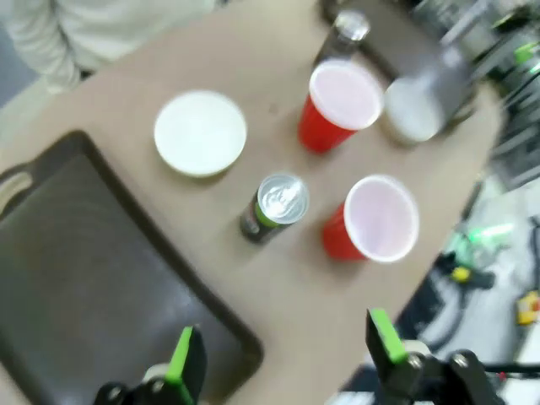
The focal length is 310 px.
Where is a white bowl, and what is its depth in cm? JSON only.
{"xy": [199, 128], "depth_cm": 35.5}
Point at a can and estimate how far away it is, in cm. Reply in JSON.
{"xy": [280, 202], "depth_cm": 26.6}
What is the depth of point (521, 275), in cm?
63.3
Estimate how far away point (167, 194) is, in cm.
36.7
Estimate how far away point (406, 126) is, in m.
0.45
